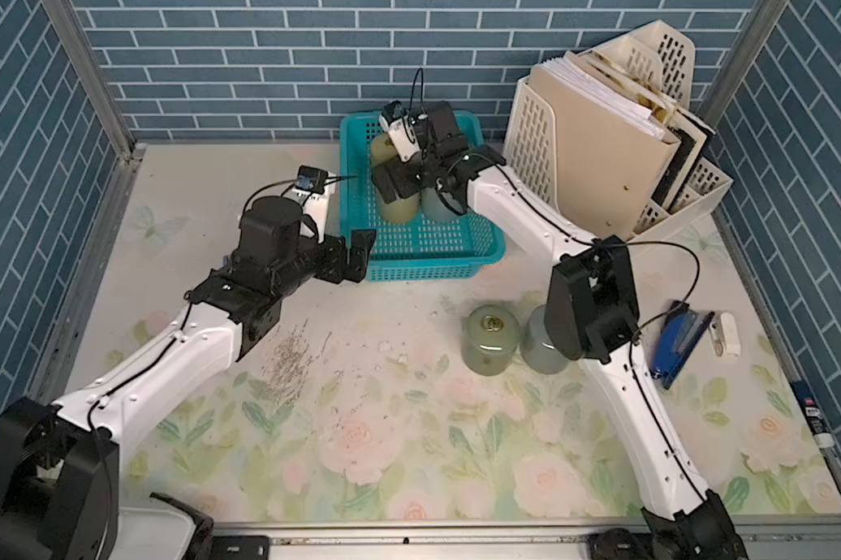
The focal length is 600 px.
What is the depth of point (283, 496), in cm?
81.2
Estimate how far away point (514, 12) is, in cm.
104.7
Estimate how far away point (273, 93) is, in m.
1.181
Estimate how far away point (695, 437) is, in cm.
87.1
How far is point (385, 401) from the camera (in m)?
0.896
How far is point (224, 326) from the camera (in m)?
0.579
